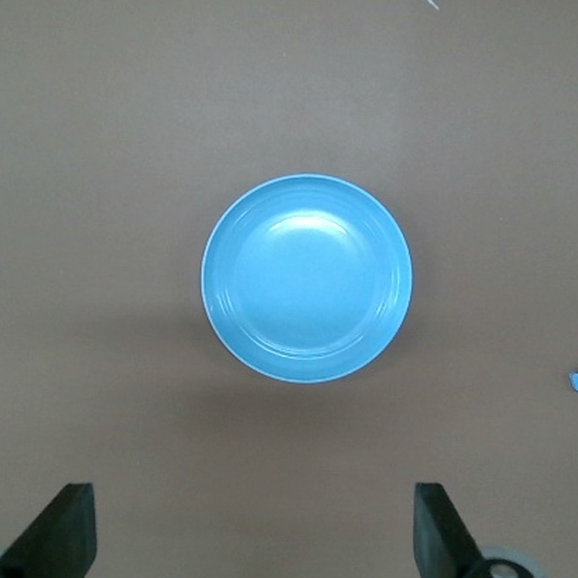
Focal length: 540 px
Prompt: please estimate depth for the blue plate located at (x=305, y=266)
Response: The blue plate located at (x=305, y=266) sits about 524 millimeters away.

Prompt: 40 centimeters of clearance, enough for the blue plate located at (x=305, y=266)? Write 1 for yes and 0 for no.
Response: 1

